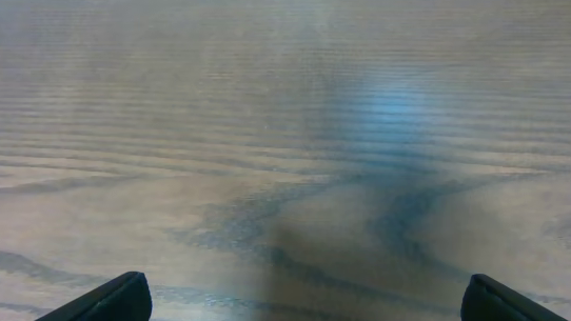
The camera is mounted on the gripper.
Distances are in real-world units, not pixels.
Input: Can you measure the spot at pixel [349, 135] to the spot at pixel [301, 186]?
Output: ~4.7cm
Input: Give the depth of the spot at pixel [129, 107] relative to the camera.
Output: ~25.3cm
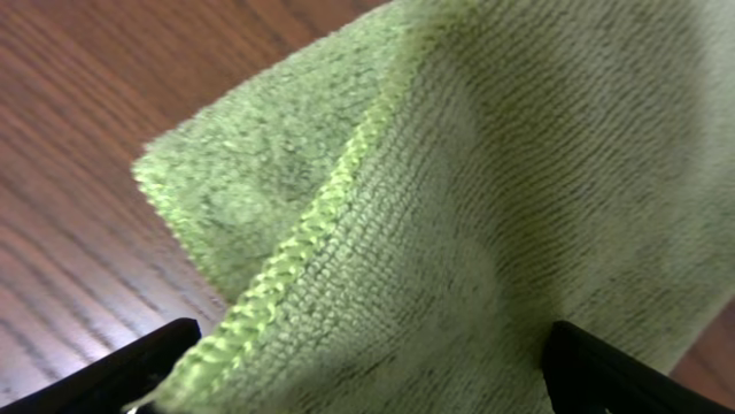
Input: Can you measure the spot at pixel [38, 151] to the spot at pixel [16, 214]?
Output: ~2.3cm
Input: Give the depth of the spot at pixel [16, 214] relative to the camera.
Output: ~12.8cm
